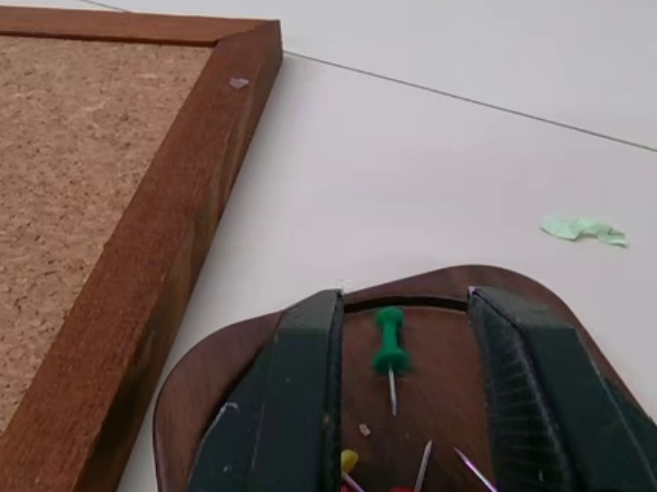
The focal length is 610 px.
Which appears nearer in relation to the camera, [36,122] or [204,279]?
[204,279]

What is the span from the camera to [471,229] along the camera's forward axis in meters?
0.170

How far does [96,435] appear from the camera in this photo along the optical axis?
0.111 metres

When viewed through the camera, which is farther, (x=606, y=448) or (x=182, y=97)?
(x=182, y=97)

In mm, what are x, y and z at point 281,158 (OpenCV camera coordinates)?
(-14, -28, 191)

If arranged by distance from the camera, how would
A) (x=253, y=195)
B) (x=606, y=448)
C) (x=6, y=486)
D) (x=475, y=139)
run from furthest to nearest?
1. (x=475, y=139)
2. (x=253, y=195)
3. (x=6, y=486)
4. (x=606, y=448)

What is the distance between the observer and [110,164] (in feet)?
0.555

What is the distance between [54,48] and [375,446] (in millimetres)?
180

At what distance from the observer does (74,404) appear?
116mm

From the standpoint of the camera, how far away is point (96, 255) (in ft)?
0.478

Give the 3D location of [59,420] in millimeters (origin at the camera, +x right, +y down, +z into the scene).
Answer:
(-50, 32, 114)

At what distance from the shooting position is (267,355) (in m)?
0.077

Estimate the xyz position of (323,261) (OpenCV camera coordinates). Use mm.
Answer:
(-1, 4, 160)

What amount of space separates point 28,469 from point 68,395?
0.049ft

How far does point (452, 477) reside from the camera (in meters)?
0.113

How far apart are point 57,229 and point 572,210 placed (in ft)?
0.463

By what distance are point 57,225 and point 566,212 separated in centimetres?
13.9

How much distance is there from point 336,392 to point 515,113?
166mm

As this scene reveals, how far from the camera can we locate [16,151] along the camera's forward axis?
0.173m

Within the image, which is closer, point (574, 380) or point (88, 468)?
point (574, 380)

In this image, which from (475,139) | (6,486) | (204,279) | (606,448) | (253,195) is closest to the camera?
(606,448)

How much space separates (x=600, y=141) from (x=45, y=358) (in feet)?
0.578

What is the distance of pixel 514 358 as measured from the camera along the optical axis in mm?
77
